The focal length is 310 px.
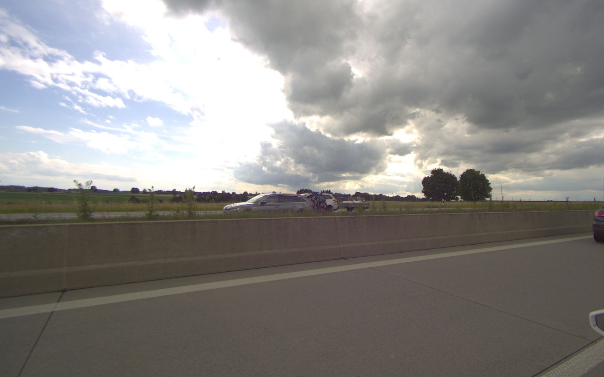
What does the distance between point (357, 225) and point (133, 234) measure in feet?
15.3

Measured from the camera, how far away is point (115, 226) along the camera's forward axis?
4879 millimetres

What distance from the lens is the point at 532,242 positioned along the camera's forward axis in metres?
9.36

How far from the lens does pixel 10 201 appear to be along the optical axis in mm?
8268

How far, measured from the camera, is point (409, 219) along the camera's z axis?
8.26 m

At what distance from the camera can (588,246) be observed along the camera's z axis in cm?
892

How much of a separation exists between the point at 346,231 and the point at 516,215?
304 inches

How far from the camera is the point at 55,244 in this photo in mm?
4467

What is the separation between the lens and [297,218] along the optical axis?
6577mm

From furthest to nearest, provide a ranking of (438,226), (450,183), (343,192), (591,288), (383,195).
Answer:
(450,183) → (343,192) → (383,195) → (438,226) → (591,288)

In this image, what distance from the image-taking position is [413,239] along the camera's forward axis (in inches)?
322

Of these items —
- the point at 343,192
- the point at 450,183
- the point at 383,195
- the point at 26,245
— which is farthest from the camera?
the point at 450,183

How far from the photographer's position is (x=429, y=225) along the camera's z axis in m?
8.66

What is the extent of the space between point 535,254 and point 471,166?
6442 cm

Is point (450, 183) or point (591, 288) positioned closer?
point (591, 288)

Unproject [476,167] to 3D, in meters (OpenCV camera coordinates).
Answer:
(35.58, -4.66, 64.10)

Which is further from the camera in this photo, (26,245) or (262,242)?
(262,242)

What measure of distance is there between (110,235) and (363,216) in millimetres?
5182

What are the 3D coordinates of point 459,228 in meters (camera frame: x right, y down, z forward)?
(4.69, 1.11, 9.34)

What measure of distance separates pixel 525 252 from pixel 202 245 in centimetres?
774

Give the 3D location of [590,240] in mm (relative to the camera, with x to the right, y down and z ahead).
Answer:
(9309, 1561, 10083)

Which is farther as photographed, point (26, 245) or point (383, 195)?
point (383, 195)

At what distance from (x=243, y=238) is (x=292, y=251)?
3.51ft
